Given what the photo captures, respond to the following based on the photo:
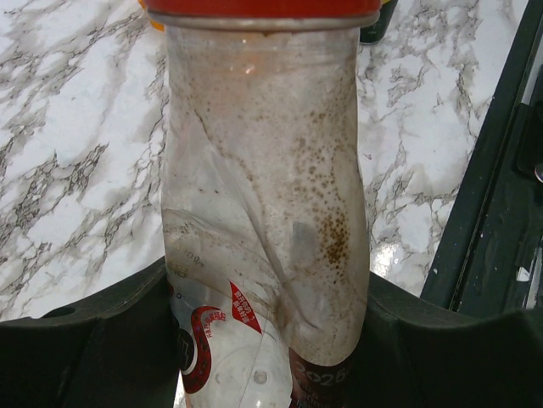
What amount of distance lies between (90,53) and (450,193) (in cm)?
47.7

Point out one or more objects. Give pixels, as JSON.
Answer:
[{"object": "clear bottle", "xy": [263, 212]}]

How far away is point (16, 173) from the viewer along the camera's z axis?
358 millimetres

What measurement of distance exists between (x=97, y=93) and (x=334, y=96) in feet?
1.383

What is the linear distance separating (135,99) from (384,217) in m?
0.325

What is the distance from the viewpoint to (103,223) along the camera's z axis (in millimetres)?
342

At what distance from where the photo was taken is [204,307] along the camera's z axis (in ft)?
0.319

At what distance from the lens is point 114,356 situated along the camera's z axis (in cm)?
7.4

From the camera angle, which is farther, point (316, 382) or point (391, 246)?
point (391, 246)

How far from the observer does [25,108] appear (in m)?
0.389

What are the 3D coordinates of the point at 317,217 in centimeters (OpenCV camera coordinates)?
(0.9, 0.2, 7.1)

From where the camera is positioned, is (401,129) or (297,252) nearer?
(297,252)

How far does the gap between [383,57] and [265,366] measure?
457 mm

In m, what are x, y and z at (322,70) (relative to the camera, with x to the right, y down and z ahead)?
(0.009, -0.026, 0.063)

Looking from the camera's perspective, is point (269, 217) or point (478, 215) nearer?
point (269, 217)

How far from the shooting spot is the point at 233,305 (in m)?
0.094

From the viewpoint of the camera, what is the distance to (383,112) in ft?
1.354

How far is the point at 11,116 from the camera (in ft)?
1.261
